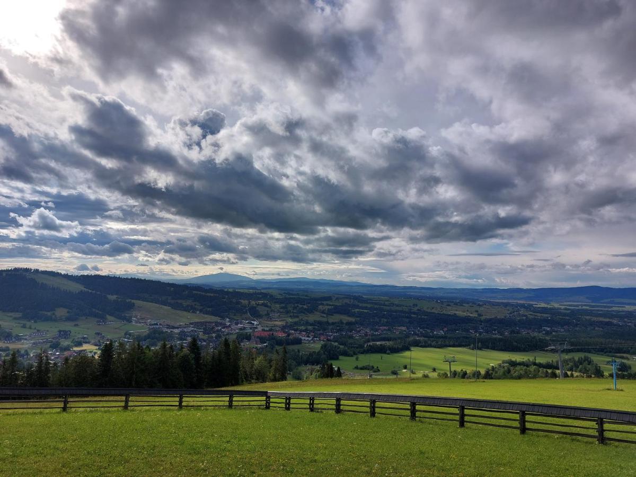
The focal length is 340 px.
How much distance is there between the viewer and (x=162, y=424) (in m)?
21.3

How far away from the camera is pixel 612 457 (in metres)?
17.0

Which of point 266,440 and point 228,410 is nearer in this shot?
point 266,440

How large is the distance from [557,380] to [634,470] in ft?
178

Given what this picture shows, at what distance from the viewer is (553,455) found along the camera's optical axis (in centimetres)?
1714

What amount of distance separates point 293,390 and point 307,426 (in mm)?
28695

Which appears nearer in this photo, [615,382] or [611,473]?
[611,473]

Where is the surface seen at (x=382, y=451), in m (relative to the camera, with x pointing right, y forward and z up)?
(3.31, 17.50, -10.84)

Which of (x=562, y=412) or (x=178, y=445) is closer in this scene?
(x=178, y=445)

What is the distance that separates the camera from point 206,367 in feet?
247

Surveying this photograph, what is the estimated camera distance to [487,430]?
72.9 ft

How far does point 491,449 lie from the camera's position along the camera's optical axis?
18125mm

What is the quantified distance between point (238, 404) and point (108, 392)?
13.1 meters

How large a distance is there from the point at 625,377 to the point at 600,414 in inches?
3228

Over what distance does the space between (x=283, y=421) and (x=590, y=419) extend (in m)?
19.0

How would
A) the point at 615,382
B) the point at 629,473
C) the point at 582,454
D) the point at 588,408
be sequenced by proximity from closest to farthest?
the point at 629,473
the point at 582,454
the point at 588,408
the point at 615,382

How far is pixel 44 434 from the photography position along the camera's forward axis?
17859 millimetres

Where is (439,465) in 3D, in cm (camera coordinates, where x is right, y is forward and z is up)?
(553, 1570, -1038)

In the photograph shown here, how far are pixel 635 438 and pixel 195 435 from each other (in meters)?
25.7

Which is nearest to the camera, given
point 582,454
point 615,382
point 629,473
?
point 629,473

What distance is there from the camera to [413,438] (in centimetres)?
2008

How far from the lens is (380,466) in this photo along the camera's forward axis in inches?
610

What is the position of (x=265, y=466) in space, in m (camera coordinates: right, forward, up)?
(-2.31, 15.23, -10.09)
